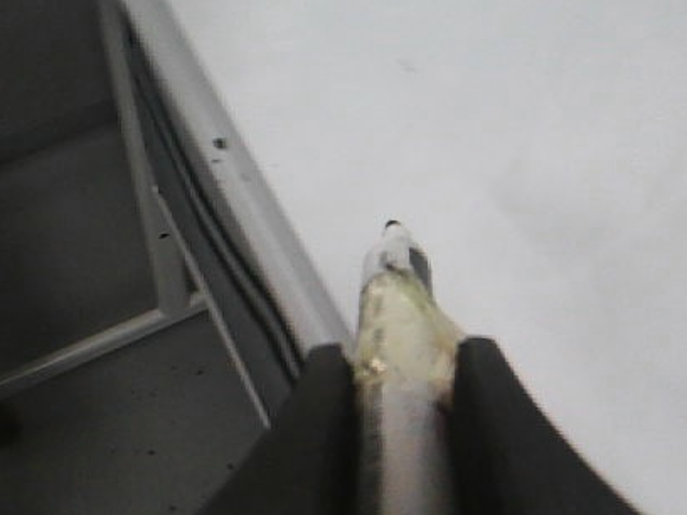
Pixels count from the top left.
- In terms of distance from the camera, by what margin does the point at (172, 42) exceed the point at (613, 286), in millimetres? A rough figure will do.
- approximately 129 millimetres
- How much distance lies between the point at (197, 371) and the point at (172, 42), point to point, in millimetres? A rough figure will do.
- approximately 919 millimetres
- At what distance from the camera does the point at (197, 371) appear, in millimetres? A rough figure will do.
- approximately 1233 millimetres
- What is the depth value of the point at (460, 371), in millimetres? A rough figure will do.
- approximately 103 millimetres
